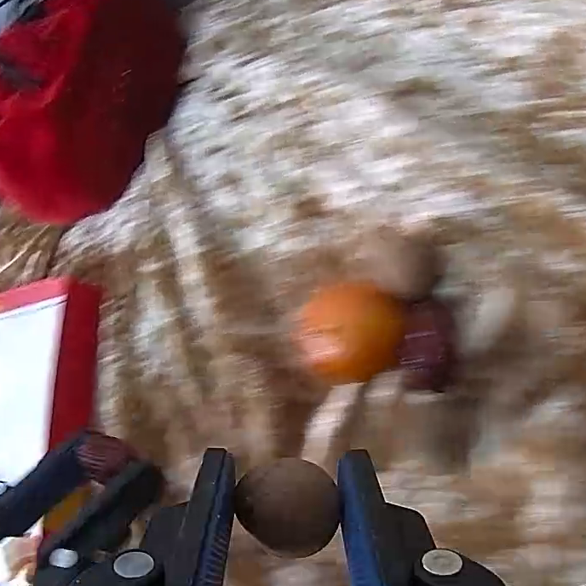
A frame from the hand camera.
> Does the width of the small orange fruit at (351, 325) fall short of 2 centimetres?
nope
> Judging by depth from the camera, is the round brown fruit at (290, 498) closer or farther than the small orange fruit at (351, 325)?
closer
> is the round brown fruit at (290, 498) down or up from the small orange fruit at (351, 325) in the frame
down
